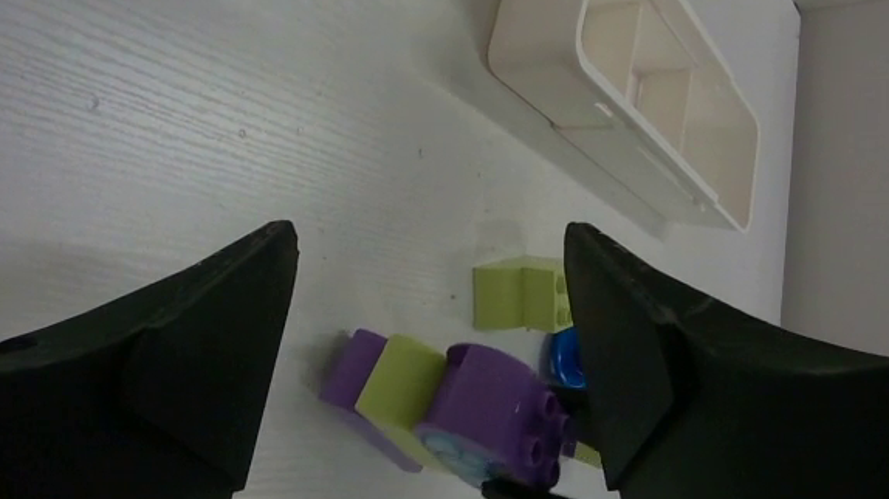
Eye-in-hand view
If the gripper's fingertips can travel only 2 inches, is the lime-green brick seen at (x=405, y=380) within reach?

No.

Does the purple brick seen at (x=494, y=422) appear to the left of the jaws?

No.

